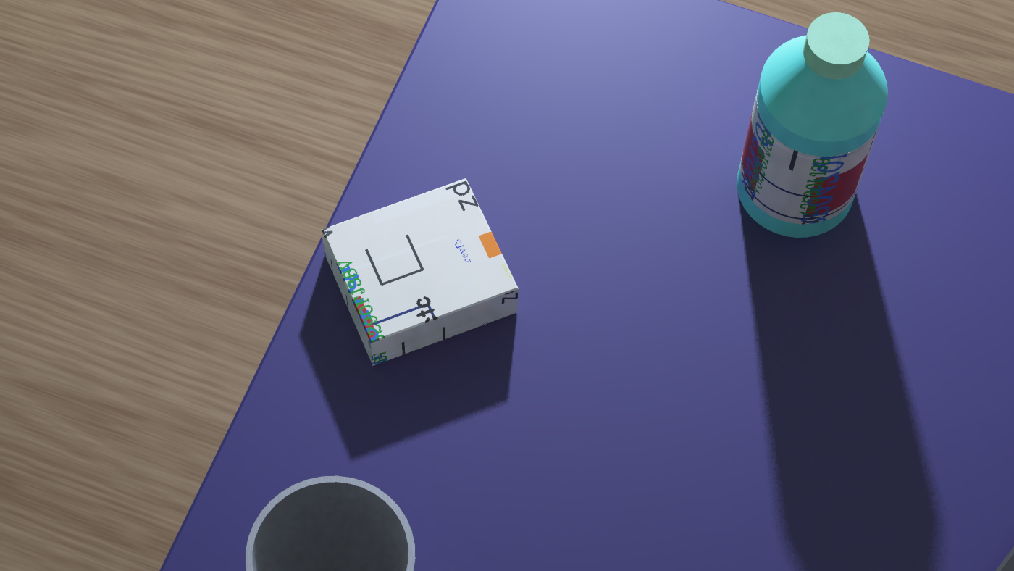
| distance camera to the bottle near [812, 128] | 39.1 in |
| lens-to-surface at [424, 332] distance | 40.8 in |
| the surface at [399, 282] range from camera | 40.8 in |
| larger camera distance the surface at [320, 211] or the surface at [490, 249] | the surface at [320, 211] |
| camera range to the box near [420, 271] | 40.9 in |
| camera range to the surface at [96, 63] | 73.1 in |
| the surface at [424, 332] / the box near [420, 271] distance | 1.3 in |
